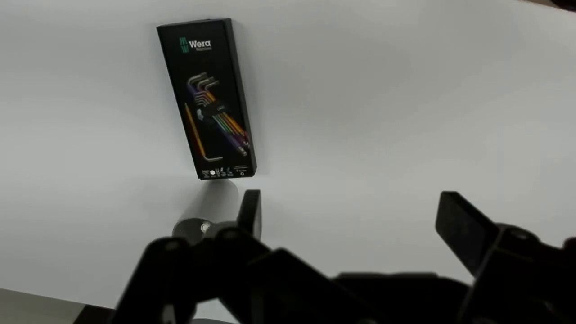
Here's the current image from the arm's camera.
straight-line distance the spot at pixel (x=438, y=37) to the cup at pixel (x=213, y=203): 16in
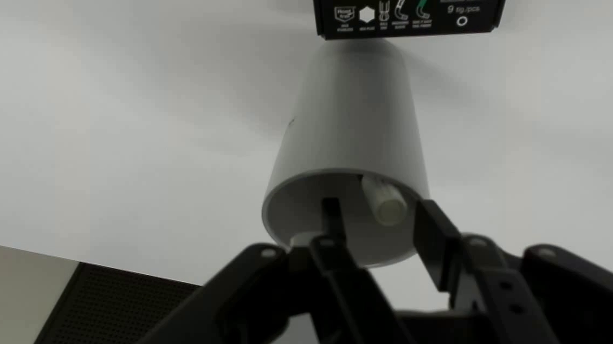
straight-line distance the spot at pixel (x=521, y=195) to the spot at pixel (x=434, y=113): 5in
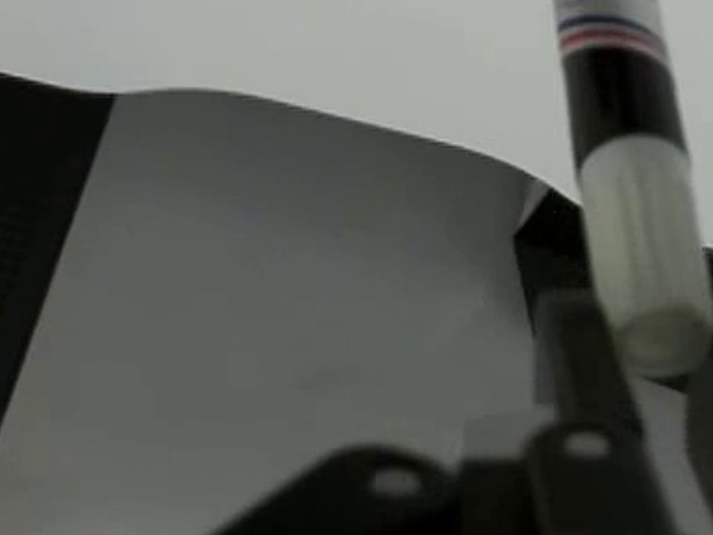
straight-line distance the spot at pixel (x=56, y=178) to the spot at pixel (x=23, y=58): 13in
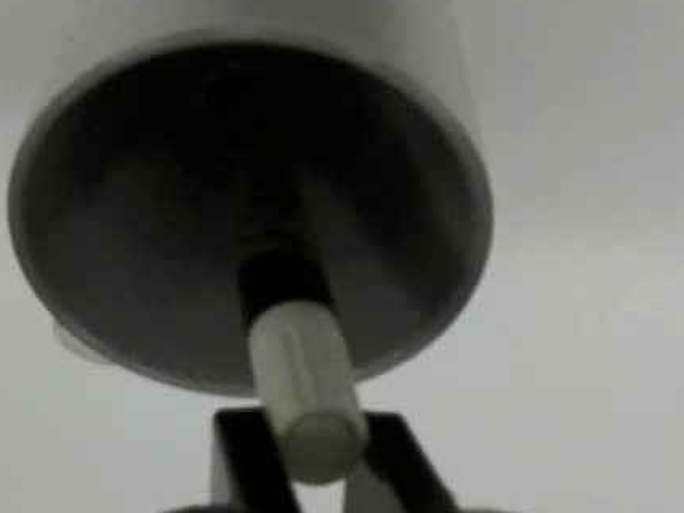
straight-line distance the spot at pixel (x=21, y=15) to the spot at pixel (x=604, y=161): 7in
